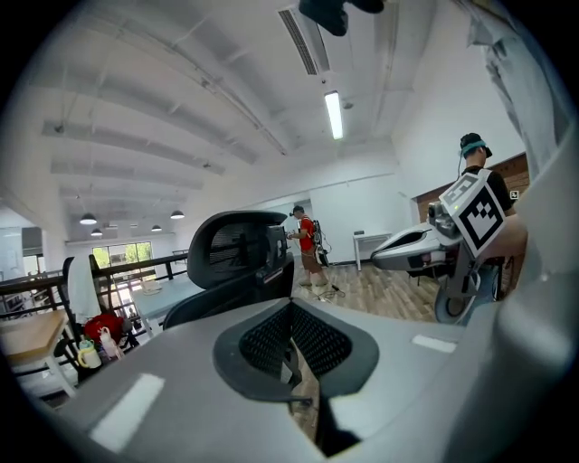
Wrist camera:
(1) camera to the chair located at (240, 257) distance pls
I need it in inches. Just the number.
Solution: 12.6
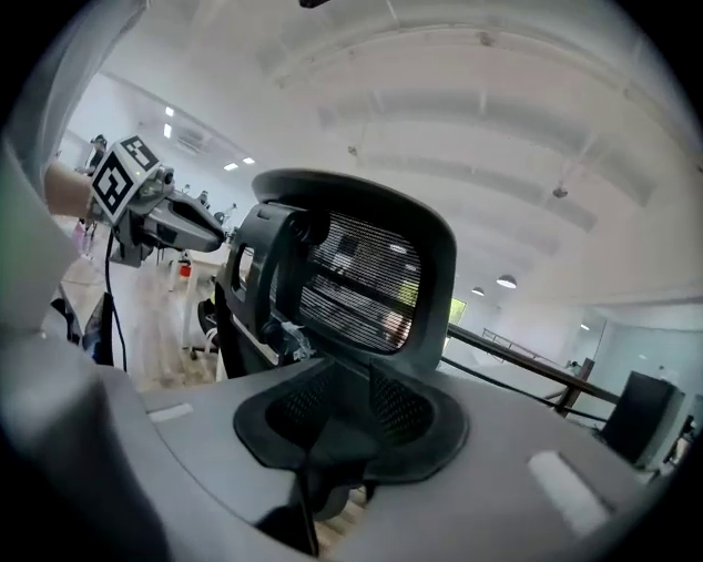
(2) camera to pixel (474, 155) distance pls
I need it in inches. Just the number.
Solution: 82.8
